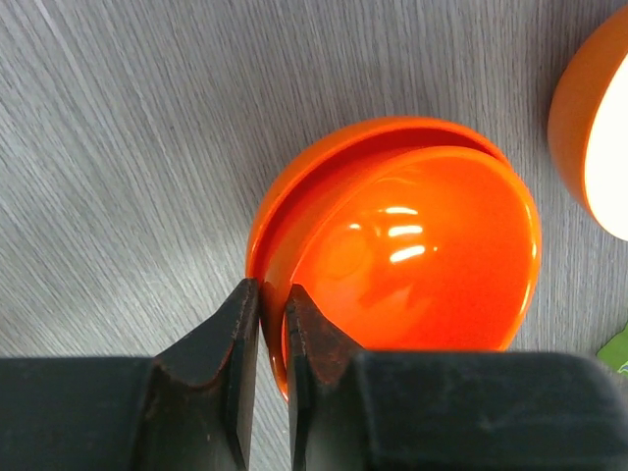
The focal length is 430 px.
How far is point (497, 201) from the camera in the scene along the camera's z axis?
0.15 m

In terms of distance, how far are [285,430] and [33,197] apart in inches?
8.12

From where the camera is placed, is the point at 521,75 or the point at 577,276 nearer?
the point at 521,75

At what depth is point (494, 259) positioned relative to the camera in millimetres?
170

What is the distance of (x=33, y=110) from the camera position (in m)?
0.16

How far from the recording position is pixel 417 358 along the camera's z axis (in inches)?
1.39

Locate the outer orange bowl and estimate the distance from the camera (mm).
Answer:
(278,201), 133 mm

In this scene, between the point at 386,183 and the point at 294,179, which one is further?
the point at 386,183

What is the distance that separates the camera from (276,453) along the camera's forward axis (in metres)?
0.28

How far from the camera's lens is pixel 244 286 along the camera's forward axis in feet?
0.43

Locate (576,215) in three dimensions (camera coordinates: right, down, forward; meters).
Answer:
(0.156, -0.012, 0.266)

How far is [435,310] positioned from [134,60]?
0.16 metres

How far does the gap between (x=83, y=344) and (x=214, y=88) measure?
145mm

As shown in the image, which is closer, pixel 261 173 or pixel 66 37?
pixel 66 37

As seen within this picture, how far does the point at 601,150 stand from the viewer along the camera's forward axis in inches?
6.98

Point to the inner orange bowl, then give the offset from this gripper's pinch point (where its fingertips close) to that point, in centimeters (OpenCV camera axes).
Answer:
[410,246], offset (5.5, -1.4, 3.1)

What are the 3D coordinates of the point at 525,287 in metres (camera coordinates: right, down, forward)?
(0.079, 0.020, 0.166)

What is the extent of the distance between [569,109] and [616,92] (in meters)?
0.02

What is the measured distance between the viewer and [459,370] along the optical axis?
35mm
